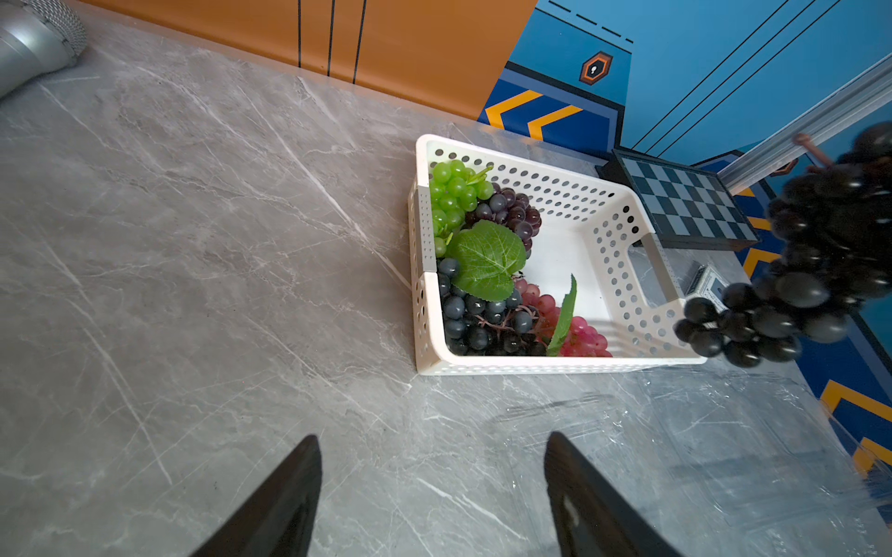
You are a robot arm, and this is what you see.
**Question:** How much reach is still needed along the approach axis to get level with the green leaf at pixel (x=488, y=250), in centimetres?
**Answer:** Ignoring sideways offset, the green leaf at pixel (x=488, y=250) is ahead of the fingertips along the gripper's pointing direction by 20.2 cm.

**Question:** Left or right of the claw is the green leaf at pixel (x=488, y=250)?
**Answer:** In this image, the green leaf at pixel (x=488, y=250) sits on the gripper's right.

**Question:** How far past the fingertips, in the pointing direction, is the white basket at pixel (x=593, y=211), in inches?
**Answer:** In the gripper's forward direction, the gap from the tips to the white basket at pixel (x=593, y=211) measures 14.0 in.

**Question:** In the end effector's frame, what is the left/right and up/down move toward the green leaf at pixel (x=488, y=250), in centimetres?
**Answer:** The sideways and vertical offset from the gripper's axis to the green leaf at pixel (x=488, y=250) is 4.8 cm right and 2.3 cm down.

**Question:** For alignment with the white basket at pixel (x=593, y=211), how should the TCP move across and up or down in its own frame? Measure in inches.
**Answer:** The alignment correction needed for the white basket at pixel (x=593, y=211) in the gripper's own frame is 8.5 in right and 1.3 in down.

